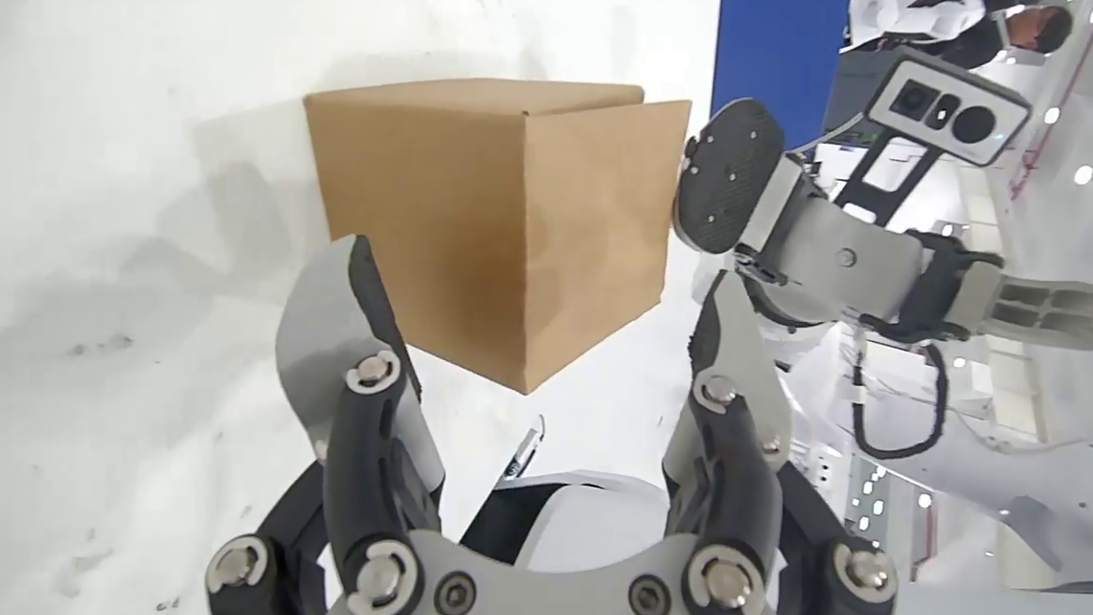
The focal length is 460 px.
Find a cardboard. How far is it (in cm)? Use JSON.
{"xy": [515, 211], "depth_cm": 11.3}
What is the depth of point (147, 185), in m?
0.11
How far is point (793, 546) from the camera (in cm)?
7.5
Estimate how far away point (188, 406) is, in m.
0.13
